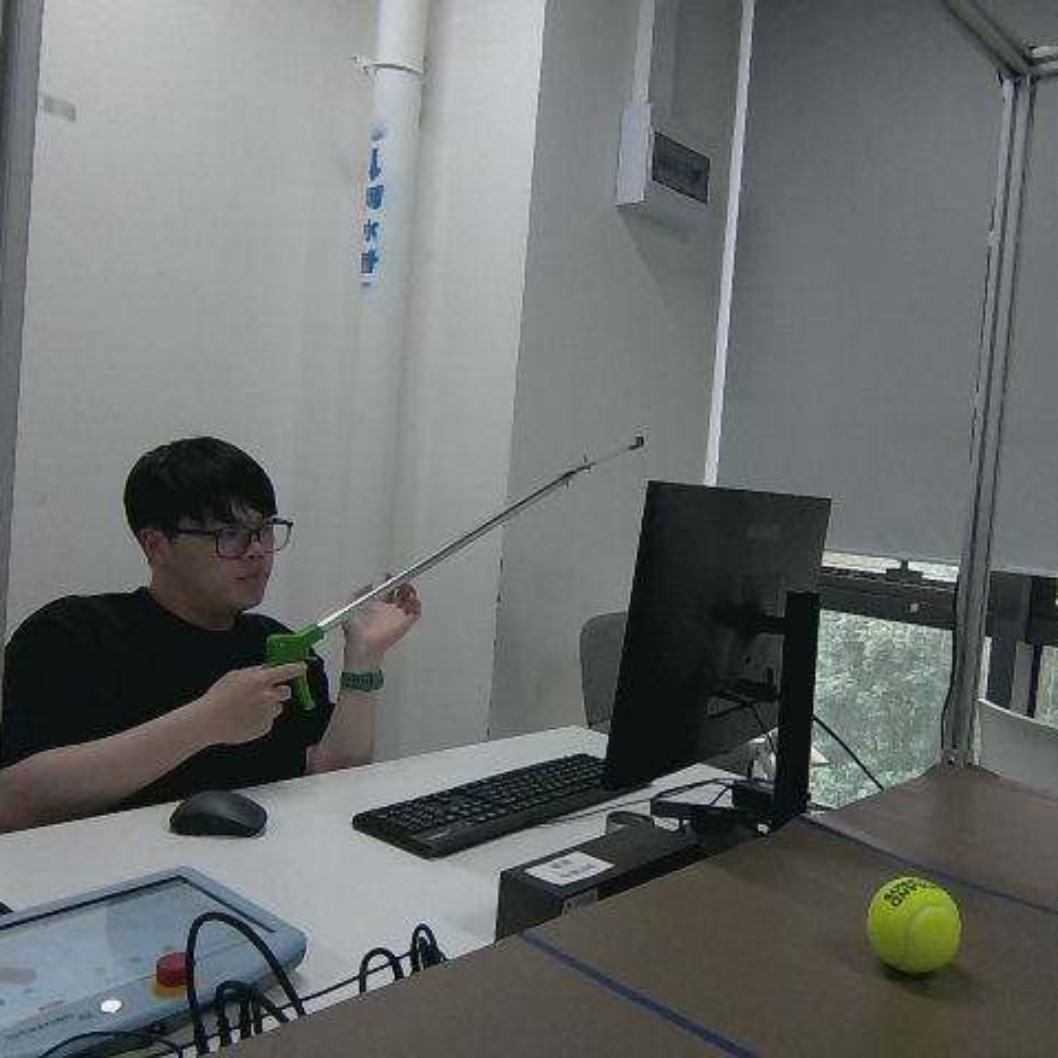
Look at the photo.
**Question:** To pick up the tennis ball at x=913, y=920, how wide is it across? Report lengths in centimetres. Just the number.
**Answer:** 6.6

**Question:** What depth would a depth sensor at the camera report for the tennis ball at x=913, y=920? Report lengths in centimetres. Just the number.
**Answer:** 74.1

